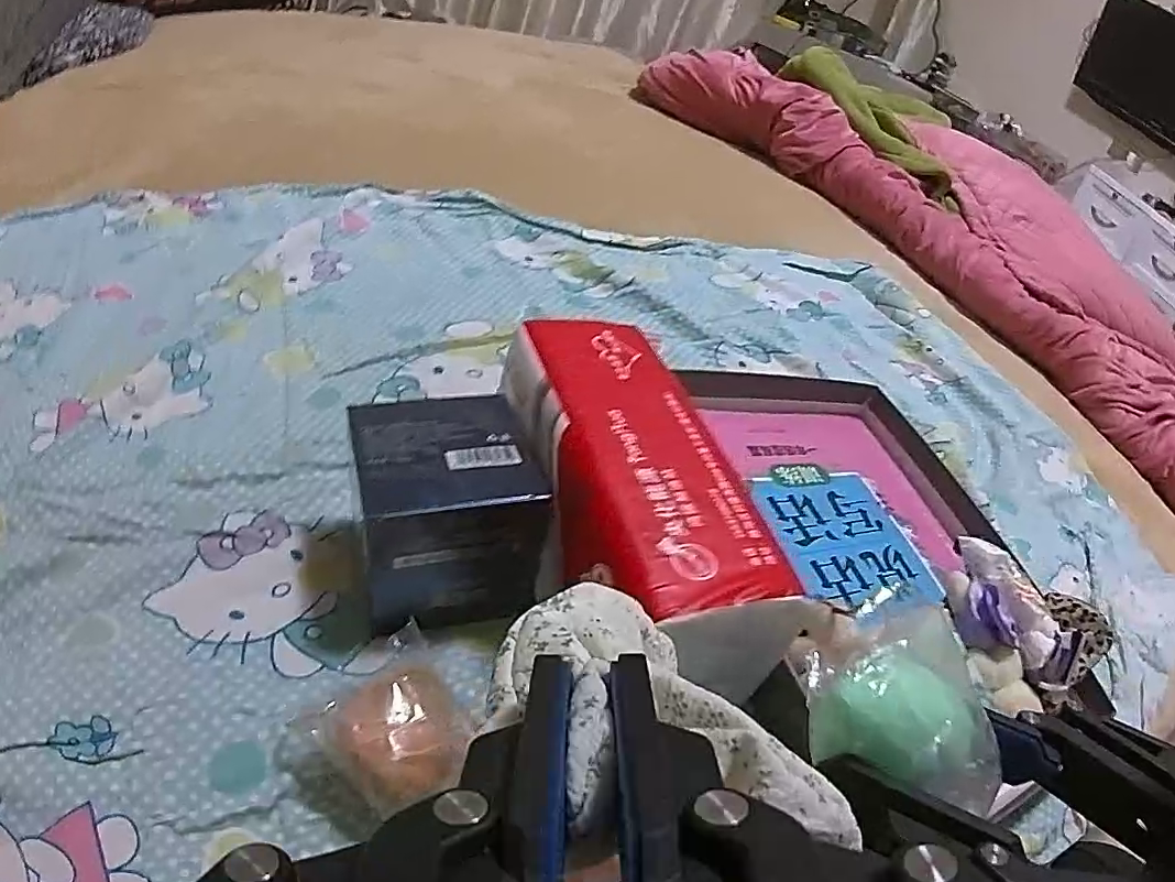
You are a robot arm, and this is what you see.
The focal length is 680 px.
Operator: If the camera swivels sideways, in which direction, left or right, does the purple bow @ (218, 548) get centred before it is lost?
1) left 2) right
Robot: 1
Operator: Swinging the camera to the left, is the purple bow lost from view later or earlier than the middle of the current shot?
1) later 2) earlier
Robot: 1
